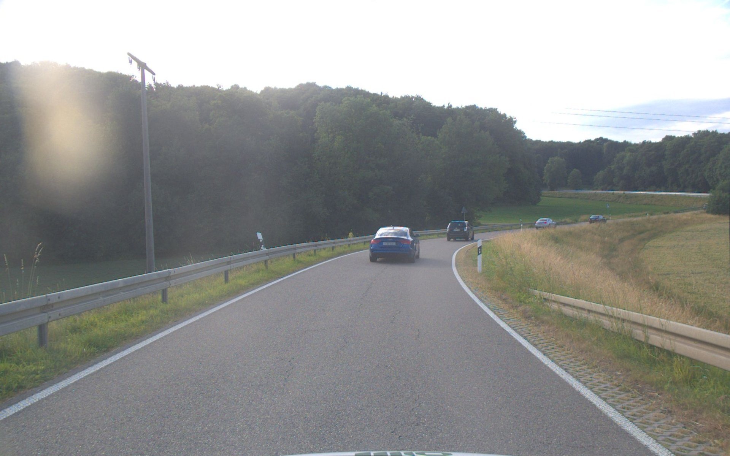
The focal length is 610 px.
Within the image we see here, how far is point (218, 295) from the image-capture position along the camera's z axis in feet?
41.6

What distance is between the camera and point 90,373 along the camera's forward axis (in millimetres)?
6219

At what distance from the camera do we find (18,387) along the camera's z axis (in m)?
5.62

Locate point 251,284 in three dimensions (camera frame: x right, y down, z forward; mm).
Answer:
(-2951, 1405, 15105)

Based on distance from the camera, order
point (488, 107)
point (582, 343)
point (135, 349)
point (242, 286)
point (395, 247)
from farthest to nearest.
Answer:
point (488, 107)
point (395, 247)
point (242, 286)
point (582, 343)
point (135, 349)

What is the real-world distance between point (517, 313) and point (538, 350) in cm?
326

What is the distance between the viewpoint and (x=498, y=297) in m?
13.1

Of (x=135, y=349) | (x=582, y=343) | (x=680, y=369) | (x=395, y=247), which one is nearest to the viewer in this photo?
(x=680, y=369)

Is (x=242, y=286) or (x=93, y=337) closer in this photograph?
(x=93, y=337)

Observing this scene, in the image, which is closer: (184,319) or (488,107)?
(184,319)

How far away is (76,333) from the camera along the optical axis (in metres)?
7.68

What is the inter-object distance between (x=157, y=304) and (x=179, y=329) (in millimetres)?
2152

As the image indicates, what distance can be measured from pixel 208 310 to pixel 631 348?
22.4 feet

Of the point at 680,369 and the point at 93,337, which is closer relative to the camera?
the point at 680,369

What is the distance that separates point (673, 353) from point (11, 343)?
23.4 ft

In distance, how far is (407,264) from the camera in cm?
2298

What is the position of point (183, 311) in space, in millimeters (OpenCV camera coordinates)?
(-3155, 1407, 10358)

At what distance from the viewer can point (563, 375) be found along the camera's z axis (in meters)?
6.43

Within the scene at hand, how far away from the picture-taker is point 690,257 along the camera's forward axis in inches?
2333

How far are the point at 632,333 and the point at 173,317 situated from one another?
6868mm

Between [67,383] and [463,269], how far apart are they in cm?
1632

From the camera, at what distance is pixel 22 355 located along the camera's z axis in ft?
21.7

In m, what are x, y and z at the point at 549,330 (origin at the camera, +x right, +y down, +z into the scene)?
(2.71, 1.53, 9.30)
